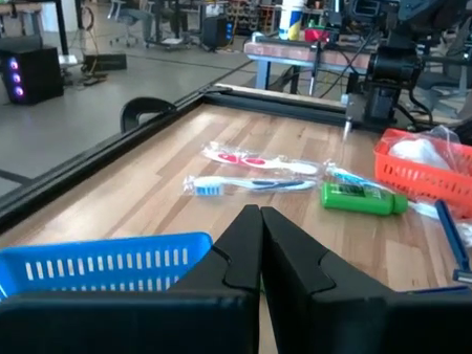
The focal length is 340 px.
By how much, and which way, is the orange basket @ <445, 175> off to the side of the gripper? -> Right by 25.1 centimetres
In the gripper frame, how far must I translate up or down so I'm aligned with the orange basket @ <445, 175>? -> Down by 9.4 centimetres
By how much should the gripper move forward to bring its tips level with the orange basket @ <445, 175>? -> About 29.0 centimetres
